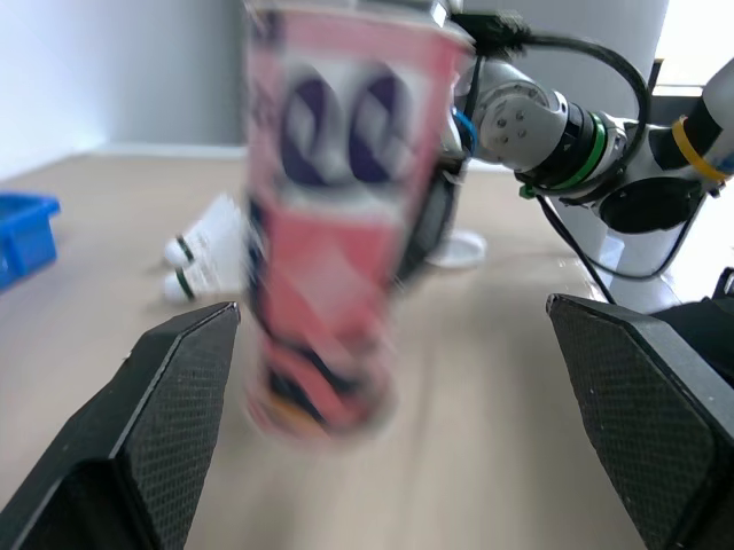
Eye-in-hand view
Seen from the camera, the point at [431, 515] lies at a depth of 0.202 m.
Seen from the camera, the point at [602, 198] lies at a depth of 0.339 m.
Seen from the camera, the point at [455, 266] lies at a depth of 0.419 m.
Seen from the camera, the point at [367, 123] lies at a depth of 0.118 m.
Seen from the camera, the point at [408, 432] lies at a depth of 0.244 m.
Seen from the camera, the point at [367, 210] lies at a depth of 0.128 m.
